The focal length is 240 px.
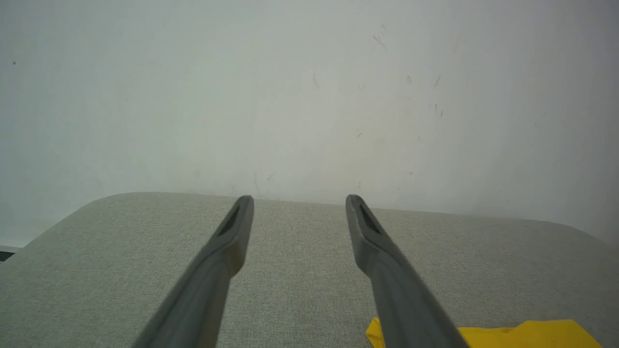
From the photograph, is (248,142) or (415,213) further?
(248,142)

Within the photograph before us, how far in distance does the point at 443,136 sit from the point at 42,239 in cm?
75.9

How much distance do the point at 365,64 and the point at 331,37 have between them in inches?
3.42

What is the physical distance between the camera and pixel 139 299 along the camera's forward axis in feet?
0.77

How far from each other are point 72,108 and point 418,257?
2.503 feet

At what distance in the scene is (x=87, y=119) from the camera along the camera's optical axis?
0.54m

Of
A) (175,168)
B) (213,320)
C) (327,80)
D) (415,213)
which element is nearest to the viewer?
(213,320)

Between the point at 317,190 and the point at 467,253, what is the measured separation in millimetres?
355

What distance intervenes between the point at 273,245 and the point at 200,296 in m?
0.27

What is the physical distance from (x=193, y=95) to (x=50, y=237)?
34.3 cm

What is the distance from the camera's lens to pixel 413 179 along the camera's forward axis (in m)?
0.60

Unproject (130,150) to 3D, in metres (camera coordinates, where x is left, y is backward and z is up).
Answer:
(0.430, -0.569, 0.042)

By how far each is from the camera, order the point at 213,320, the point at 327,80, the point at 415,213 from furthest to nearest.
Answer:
the point at 327,80 → the point at 415,213 → the point at 213,320

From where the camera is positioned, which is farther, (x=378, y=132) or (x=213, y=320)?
(x=378, y=132)

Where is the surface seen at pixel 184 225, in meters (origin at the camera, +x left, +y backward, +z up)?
(0.186, -0.357, -0.087)

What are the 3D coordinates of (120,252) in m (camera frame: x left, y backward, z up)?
(0.239, -0.296, -0.107)

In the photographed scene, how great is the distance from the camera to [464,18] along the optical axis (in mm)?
456

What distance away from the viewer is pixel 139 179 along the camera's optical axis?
604mm

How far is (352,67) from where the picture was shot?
19.39 inches

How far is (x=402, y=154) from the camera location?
57.7 centimetres

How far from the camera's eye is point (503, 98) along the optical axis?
20.52 inches

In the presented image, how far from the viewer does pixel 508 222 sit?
0.42 m
